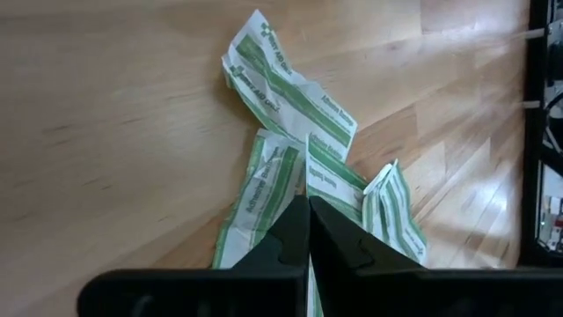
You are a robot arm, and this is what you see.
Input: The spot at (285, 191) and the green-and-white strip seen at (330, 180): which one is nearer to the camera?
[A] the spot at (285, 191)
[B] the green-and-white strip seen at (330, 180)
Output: A
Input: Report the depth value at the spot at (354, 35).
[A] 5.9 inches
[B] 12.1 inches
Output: A
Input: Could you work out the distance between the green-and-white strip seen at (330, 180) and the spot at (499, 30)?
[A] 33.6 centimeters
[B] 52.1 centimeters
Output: A
